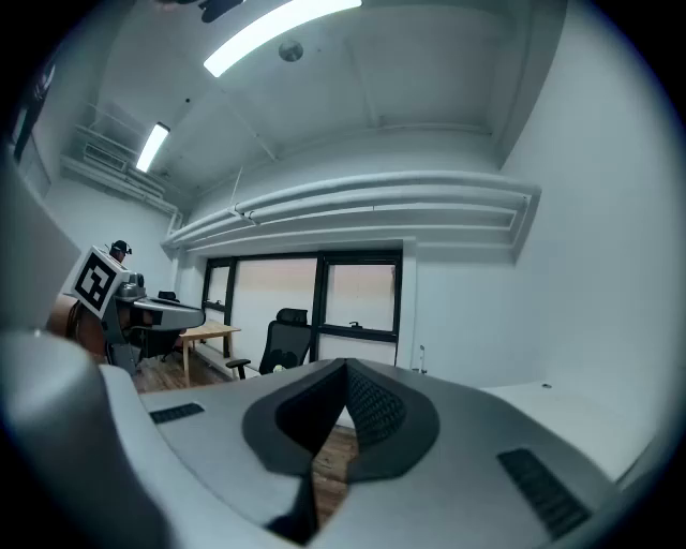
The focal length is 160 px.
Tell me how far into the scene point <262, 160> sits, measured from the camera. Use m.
Approximately 1.85 metres

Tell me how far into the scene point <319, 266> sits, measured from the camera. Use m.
Approximately 1.86 metres

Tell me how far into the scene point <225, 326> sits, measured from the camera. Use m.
Approximately 1.88 metres

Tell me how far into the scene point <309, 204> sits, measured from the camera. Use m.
Approximately 1.32 metres

